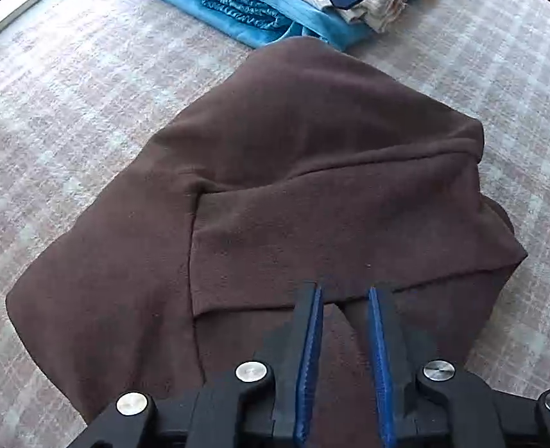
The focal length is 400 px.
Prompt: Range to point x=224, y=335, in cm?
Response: Approximately 16.7 centimeters.

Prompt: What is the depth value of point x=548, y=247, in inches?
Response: Estimated at 8.4 inches.

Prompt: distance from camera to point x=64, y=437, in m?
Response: Maybe 0.174 meters.

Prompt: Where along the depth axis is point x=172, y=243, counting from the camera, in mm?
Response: About 183 millimeters from the camera.

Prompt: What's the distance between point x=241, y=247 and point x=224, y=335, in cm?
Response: Just about 4.1 centimeters.

